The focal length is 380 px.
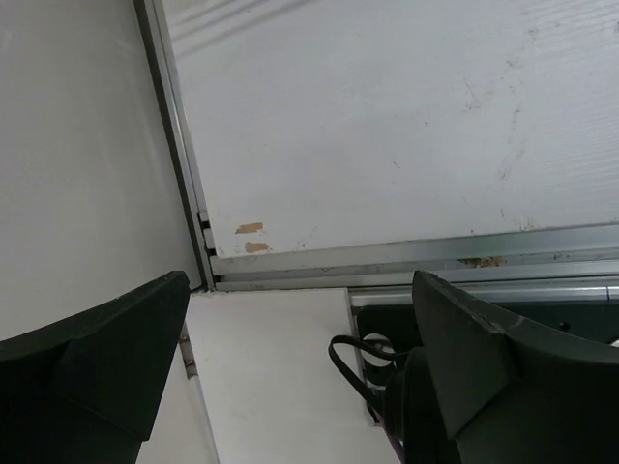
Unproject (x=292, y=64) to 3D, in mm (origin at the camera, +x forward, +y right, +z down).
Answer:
(298, -16, -137)

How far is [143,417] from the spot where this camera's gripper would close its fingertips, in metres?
0.069

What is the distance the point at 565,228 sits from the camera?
245mm

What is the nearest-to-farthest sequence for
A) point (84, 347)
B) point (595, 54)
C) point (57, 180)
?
point (84, 347) → point (595, 54) → point (57, 180)

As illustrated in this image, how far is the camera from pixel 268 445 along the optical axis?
393 mm

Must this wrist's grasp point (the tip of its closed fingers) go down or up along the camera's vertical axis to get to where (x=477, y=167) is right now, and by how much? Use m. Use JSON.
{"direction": "up", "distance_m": 0.064}

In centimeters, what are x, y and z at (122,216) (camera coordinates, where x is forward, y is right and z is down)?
(37.2, -18.8, -2.1)

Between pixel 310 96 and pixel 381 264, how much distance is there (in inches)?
5.70

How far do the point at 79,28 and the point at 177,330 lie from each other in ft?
1.162

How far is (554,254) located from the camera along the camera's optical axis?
251mm

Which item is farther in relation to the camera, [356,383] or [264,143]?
[264,143]

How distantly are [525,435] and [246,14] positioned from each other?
1.096 feet

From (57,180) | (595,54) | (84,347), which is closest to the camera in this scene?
(84,347)

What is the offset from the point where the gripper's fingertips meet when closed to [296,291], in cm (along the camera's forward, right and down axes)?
(18.9, -0.8, 3.2)

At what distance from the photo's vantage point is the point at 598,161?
230 millimetres

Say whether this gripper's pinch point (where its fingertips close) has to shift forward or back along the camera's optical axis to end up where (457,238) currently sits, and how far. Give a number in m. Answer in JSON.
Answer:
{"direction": "forward", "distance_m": 0.126}

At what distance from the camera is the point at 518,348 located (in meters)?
0.073

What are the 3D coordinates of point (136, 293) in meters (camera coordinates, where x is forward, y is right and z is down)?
(0.117, -0.055, 0.017)

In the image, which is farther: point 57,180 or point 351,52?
point 57,180

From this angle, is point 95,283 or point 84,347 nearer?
point 84,347

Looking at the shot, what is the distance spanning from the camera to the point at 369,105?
280mm

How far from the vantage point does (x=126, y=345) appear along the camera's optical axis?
0.338 ft

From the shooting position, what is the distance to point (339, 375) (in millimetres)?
336

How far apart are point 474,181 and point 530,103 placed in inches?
2.27

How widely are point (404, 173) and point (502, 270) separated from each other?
98 millimetres

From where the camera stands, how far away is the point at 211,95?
336 mm

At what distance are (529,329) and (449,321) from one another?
27 mm
